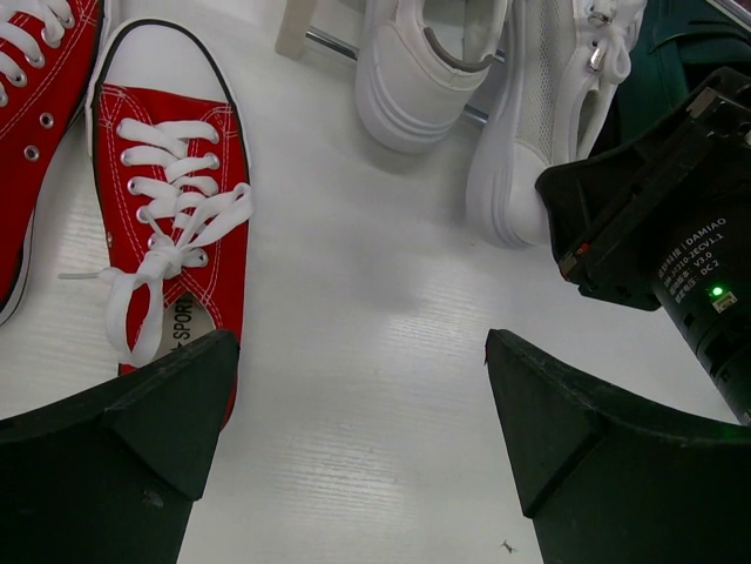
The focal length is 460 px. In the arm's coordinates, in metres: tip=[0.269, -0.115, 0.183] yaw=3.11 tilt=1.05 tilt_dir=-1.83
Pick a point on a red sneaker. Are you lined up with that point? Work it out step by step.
Red sneaker: pixel (166, 128)
Spot straight below the gripper: (276, 341)
Offset right in the picture: about -0.071 m
Offset up in the picture: about 0.113 m
Picture right, in the arm's axes = (cos(yaw), sin(yaw)) = (cos(3.11), sin(3.11)) = (-1.000, 0.032)
Picture up, in the arm's axes = (-sin(yaw), cos(yaw)) = (-0.032, -1.000)
Move = offset right * picture right + offset up * picture up = -0.071 * (-1.000, 0.032) + 0.113 * (-0.032, -1.000) = (0.067, -0.115) m
Target = tip + move = (0.269, -0.115) + (0.067, -0.115) = (0.336, -0.230) m
Distance to move = sqrt(0.067^2 + (-0.115)^2) = 0.133 m
Lined up (within 0.02 m)? 0.133 >= 0.02, so no
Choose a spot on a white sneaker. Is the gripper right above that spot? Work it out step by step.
White sneaker: pixel (428, 49)
Spot straight below the gripper: (276, 341)
Offset right in the picture: about 0.058 m
Offset up in the picture: about 0.153 m
Picture right, in the arm's axes = (cos(yaw), sin(yaw)) = (cos(3.11), sin(3.11)) = (-1.000, 0.032)
Picture up, in the arm's axes = (-sin(yaw), cos(yaw)) = (-0.032, -1.000)
Move = offset right * picture right + offset up * picture up = 0.058 * (-1.000, 0.032) + 0.153 * (-0.032, -1.000) = (-0.063, -0.151) m
Target = tip + move = (0.269, -0.115) + (-0.063, -0.151) = (0.206, -0.266) m
Distance to move = sqrt((-0.063)^2 + (-0.151)^2) = 0.164 m
Lined up (within 0.02 m)? 0.164 >= 0.02, so no
